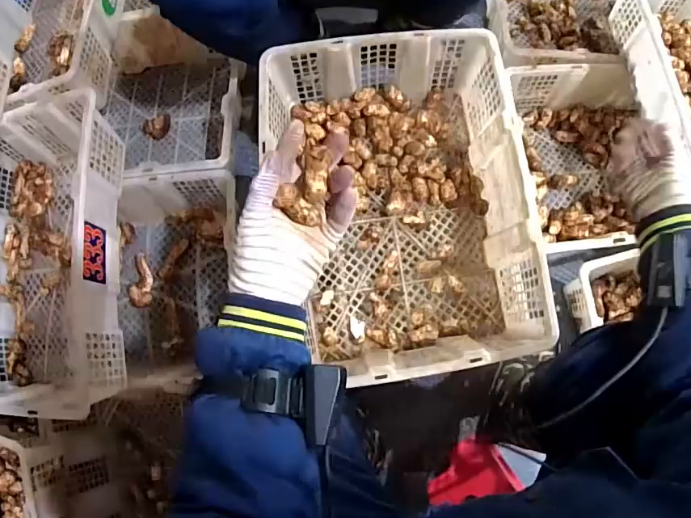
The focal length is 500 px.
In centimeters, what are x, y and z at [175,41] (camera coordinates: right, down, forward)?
(-41.6, -47.4, 101.1)

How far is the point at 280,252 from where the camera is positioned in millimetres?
417

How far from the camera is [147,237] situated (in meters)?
0.993

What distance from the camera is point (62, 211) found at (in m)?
0.826

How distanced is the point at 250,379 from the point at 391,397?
1.826ft

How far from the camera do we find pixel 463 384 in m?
0.932

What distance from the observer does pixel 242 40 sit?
0.655 metres

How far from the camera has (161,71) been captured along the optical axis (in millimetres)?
1068

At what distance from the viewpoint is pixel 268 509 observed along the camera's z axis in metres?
0.356

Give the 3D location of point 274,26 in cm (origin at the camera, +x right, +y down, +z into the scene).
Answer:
(-12.1, -33.4, 66.9)

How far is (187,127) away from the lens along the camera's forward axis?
1034 mm

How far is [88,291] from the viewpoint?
66.2 centimetres

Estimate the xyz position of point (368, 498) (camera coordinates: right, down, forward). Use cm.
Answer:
(1.1, 23.2, 44.3)

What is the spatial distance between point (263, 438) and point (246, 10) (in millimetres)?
524
